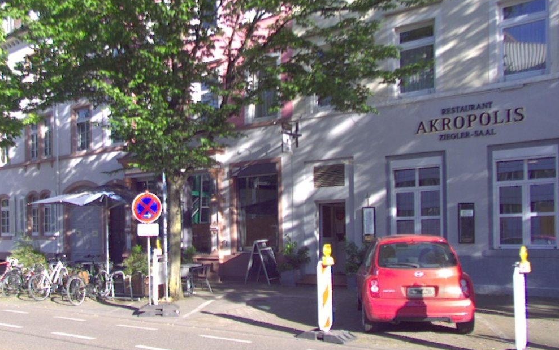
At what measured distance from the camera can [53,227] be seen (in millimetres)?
22744

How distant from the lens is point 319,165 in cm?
1652

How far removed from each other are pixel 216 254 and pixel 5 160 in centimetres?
1378

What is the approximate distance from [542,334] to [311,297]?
5.15 metres

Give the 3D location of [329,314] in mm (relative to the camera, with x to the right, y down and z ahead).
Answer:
(758, 2097, 8830)

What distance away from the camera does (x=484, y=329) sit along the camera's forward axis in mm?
8671

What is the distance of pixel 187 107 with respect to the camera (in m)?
12.6

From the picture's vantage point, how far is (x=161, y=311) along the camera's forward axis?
1056 cm

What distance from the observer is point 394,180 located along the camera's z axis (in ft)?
50.6

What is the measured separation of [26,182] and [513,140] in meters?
19.5

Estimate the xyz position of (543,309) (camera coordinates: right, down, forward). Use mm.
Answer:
(4557, 2315, 10576)

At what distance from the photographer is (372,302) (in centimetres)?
1071

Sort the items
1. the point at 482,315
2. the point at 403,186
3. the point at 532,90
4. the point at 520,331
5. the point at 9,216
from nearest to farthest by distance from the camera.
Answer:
the point at 520,331, the point at 482,315, the point at 532,90, the point at 403,186, the point at 9,216

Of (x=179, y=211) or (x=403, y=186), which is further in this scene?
(x=403, y=186)

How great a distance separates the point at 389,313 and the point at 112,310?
5.37 m

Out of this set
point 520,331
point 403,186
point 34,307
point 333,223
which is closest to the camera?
point 520,331

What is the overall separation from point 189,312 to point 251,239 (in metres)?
8.38

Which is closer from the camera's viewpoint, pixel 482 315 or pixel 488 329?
pixel 488 329

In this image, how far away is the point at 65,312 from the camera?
1043cm

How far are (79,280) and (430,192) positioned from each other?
9170 mm

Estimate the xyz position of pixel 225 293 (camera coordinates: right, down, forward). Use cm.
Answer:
(-125, 269, 1303)

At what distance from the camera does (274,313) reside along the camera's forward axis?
33.7 feet

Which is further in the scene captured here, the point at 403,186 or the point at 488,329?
the point at 403,186
